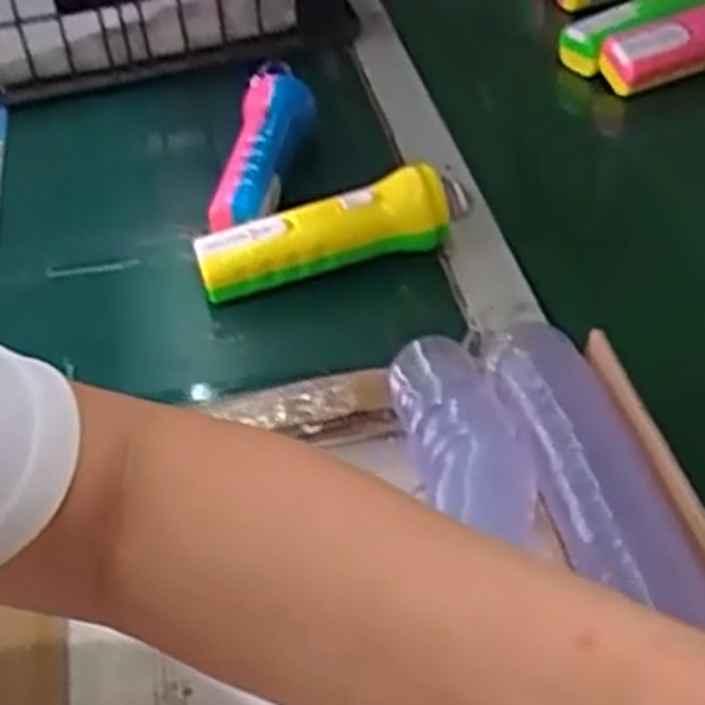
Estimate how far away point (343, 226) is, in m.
0.629
